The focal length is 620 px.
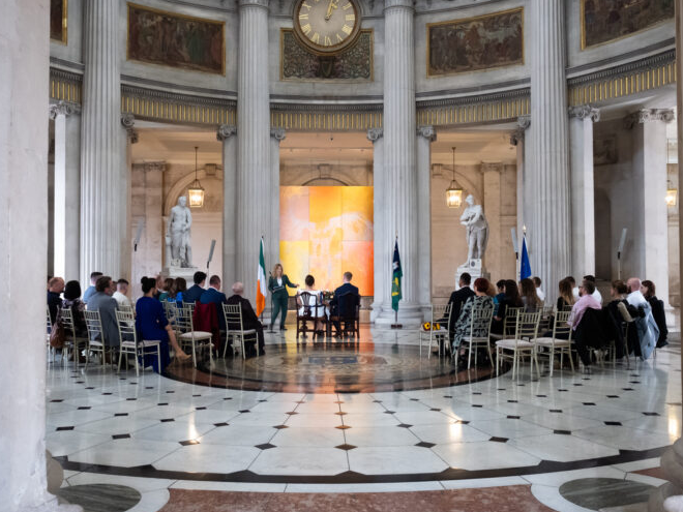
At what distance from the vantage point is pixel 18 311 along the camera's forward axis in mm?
2187

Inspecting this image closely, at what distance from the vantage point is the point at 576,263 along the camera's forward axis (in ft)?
46.5

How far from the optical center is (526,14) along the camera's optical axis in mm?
15026

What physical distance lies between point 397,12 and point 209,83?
5.04 m

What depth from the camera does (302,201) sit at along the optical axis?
20669mm

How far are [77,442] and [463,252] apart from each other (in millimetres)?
19403

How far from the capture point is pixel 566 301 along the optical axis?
361 inches

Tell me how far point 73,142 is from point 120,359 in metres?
7.39

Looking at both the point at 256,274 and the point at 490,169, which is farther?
the point at 490,169

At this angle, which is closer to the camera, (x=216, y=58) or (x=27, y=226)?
(x=27, y=226)

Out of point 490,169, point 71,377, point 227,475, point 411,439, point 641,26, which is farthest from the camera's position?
point 490,169

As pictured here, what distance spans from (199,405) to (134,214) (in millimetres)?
17387

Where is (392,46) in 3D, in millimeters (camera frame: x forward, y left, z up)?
(15573, -1285, 5265)

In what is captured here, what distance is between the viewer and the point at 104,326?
8.30 metres

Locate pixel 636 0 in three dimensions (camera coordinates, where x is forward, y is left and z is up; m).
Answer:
(13.10, -6.24, 5.40)

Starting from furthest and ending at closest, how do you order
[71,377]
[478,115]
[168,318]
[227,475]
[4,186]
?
[478,115] > [168,318] > [71,377] > [227,475] > [4,186]

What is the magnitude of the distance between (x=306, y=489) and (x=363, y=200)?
56.6 feet

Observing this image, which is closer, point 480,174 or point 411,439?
point 411,439

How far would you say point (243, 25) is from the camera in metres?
15.5

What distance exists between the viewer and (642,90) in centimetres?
1301

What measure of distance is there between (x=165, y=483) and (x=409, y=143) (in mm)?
12728

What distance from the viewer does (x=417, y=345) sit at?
36.3ft

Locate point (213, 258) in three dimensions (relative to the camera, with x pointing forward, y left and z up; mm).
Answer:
(22500, 4630, -77)
